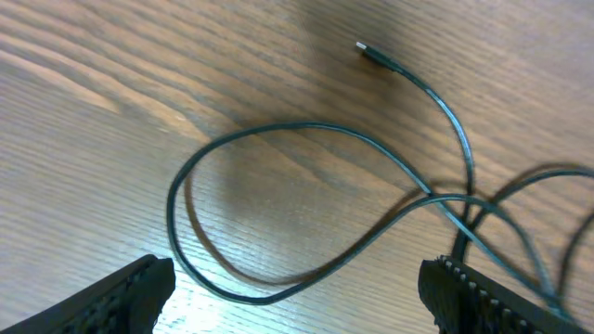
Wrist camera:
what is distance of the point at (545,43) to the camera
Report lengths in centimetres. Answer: 22.1 centimetres
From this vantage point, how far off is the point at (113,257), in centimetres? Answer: 17.9 centimetres
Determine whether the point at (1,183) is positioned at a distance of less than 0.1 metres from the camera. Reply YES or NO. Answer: NO
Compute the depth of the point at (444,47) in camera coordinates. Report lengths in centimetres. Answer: 21.1 centimetres
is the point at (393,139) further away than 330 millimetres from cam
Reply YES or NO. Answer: NO
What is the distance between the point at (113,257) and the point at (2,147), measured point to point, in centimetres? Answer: 9.1 centimetres
